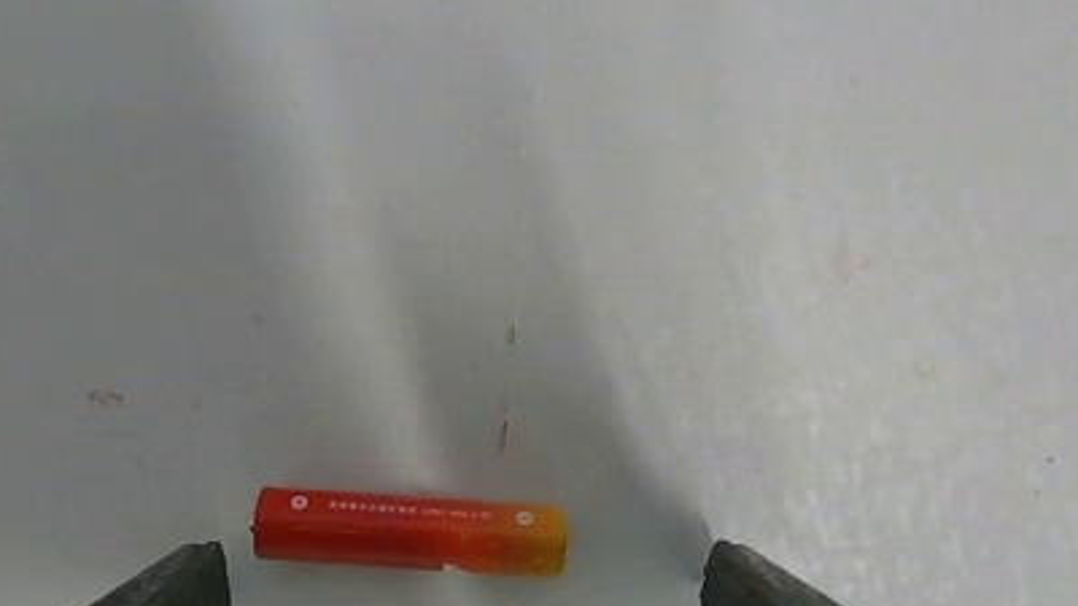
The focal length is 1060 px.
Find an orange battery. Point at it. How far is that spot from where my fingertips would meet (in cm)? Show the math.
Where the fingertips would meet: at (463, 573), depth: about 14.9 cm
Orange battery: at (308, 526), depth: about 15.0 cm
Forward = object depth - fingertip depth = 15.0 - 14.9 = 0.1 cm
Right of the fingertips: about -2.2 cm
Down from the fingertips: about -0.6 cm
Total distance = sqrt(forward^2 + right^2 + down^2) = sqrt(0.1^2 + (-2.2)^2 + (-0.6)^2) = 2.3 cm
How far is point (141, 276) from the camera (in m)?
0.149
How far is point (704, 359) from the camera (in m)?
0.151
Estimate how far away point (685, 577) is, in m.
0.154
